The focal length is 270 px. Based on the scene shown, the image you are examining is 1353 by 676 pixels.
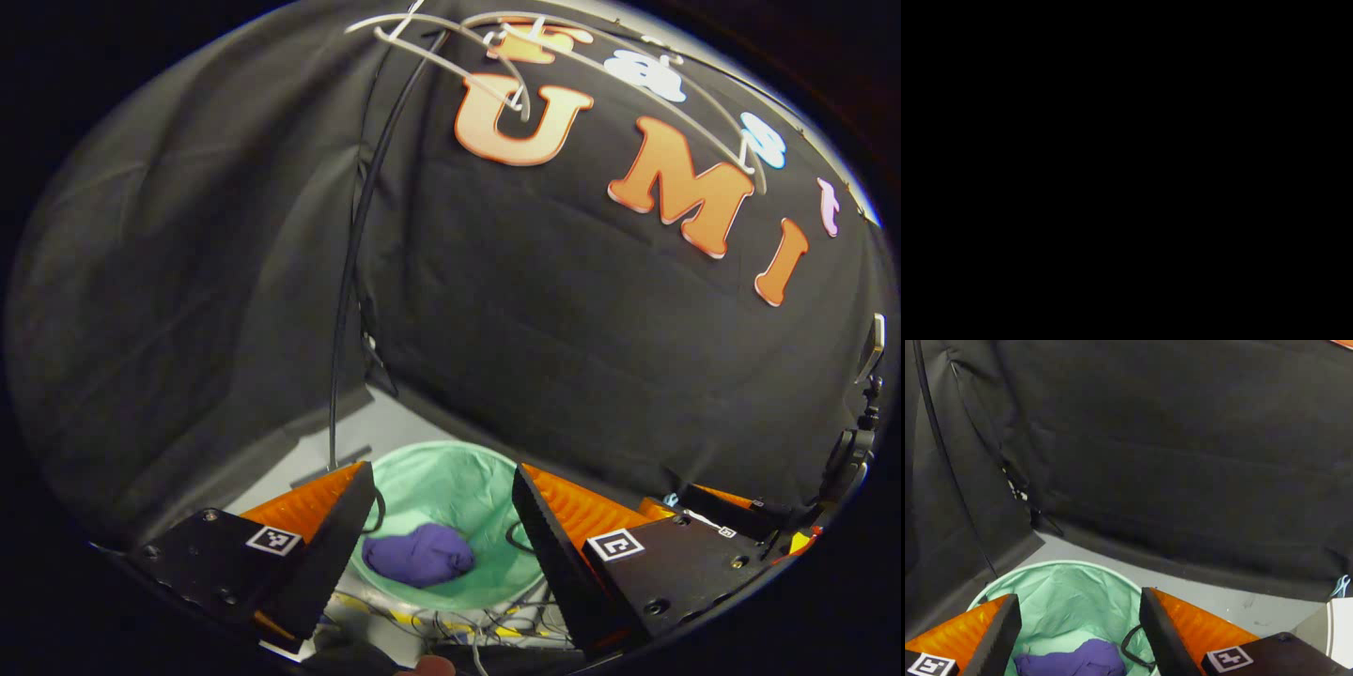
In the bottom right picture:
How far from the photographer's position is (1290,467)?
66.7 centimetres

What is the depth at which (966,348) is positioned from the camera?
0.65 metres

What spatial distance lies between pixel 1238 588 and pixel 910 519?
1.35 m

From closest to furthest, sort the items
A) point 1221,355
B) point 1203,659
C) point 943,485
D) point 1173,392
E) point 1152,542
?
point 1203,659, point 1221,355, point 1173,392, point 943,485, point 1152,542

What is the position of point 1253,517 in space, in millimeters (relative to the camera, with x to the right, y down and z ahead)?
(432, 43, 832)

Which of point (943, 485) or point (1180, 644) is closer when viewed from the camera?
point (1180, 644)

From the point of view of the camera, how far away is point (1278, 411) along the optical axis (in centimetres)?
57.2

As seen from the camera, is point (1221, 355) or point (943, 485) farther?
point (943, 485)

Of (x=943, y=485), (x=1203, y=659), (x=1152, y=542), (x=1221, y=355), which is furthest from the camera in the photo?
(x=1152, y=542)

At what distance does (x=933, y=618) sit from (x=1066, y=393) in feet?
3.87

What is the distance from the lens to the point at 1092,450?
85.5 cm

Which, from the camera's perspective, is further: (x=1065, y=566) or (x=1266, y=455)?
(x=1266, y=455)

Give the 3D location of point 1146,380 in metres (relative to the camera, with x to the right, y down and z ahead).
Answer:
(0.065, -0.381, 0.627)

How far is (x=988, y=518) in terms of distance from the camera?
40.45 inches

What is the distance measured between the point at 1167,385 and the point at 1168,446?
0.21 metres

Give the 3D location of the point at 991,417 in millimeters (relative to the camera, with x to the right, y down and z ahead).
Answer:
(-545, -420, 898)

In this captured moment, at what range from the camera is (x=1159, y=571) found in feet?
3.69

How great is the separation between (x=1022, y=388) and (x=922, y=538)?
0.76 metres

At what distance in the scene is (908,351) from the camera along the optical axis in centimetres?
50.0

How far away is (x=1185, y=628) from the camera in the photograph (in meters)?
0.11

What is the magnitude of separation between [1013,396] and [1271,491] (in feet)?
3.16

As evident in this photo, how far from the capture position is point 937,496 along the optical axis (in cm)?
80.7

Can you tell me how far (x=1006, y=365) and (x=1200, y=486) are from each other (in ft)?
2.62
